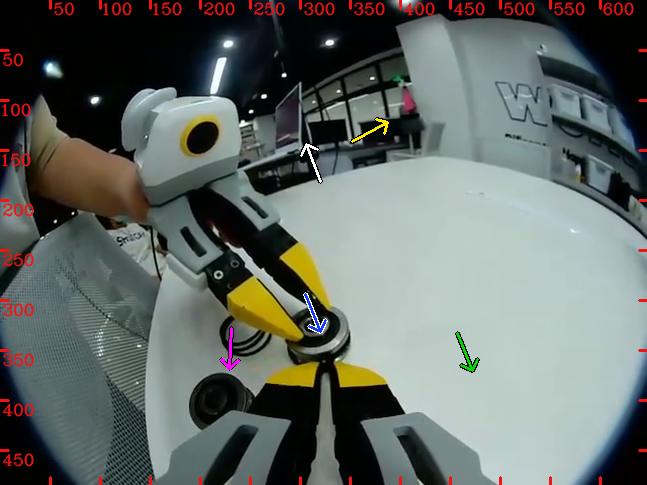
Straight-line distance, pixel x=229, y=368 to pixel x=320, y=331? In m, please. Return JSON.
{"result_m": 0.075}
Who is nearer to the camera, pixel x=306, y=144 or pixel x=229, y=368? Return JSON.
{"result": "pixel x=229, y=368"}
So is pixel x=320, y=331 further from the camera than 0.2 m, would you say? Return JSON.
{"result": false}
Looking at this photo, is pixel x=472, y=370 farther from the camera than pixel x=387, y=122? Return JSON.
{"result": false}
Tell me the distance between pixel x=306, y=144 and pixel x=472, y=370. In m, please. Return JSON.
{"result_m": 0.725}
